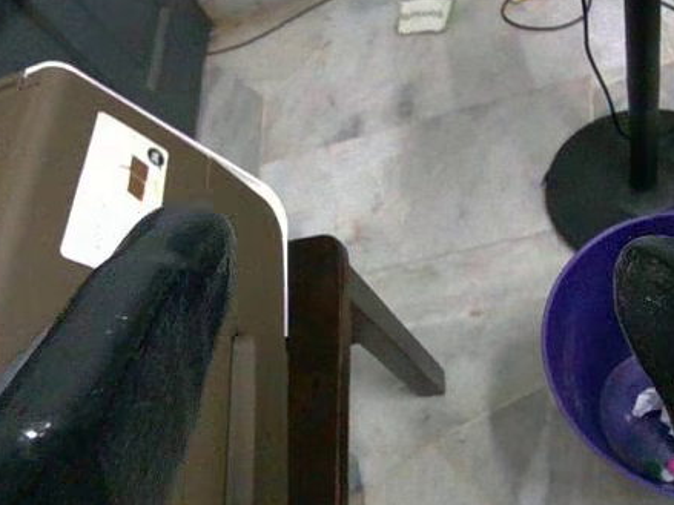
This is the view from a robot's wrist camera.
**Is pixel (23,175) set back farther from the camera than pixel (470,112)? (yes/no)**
No.

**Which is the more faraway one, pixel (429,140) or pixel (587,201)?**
Pixel (429,140).

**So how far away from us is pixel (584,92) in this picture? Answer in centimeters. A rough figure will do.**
102 cm.

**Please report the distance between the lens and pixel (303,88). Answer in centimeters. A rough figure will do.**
127 cm.

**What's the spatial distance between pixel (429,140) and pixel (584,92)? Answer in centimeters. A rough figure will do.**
28 cm.

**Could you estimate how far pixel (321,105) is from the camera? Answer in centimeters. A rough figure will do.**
123 cm.

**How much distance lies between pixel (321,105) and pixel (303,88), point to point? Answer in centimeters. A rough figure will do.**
7 cm.

